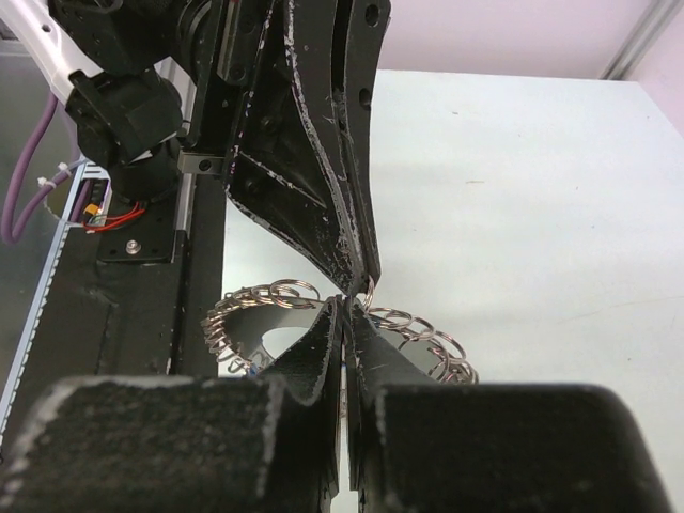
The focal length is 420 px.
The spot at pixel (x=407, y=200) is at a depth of 512 millimeters.
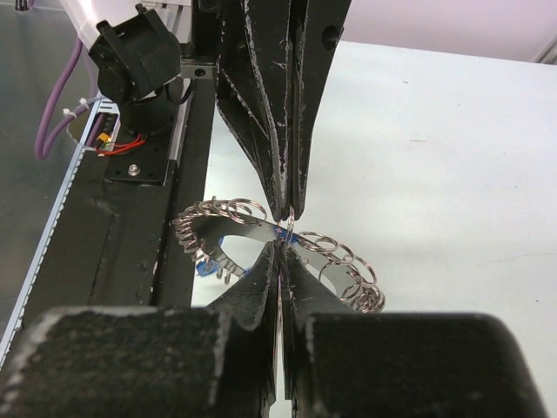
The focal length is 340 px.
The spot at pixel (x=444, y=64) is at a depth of 639 millimeters.
